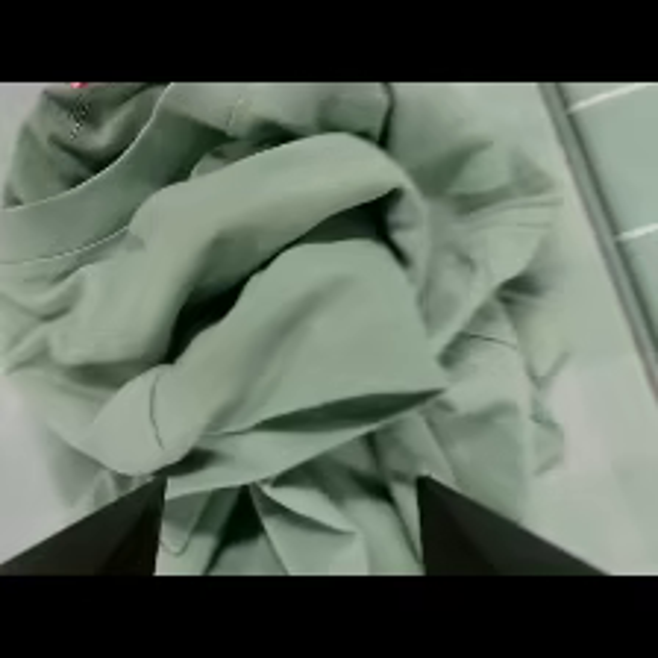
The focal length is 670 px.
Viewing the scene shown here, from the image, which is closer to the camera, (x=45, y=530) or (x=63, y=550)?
(x=63, y=550)

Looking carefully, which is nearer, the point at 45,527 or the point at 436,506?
the point at 436,506

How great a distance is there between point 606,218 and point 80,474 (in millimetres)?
246

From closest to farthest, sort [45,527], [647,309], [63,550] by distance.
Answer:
[63,550] < [647,309] < [45,527]

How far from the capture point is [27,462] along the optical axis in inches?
12.61

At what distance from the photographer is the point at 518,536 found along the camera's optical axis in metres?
0.152

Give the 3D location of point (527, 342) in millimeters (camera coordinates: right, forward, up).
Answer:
(93, 260, 9)

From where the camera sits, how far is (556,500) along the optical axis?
0.266 metres

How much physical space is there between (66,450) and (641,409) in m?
0.245

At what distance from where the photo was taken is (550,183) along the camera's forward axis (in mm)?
245

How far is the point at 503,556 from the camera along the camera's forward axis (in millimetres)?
142

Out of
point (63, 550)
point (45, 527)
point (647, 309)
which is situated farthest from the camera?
point (45, 527)

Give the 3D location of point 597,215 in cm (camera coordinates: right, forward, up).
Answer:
(11.5, 24.8, 5.5)

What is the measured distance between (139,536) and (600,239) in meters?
0.194

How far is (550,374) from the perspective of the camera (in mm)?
260

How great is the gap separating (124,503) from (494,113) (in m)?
0.193

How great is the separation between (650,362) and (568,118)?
0.310 feet

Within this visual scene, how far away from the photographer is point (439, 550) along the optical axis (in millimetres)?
177

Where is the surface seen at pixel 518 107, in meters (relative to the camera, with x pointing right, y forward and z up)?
(0.086, 0.249, 0.095)

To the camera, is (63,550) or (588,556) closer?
(63,550)

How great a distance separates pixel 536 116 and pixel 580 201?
0.035 metres

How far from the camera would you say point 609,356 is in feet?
0.835

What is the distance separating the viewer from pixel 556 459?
0.264 m
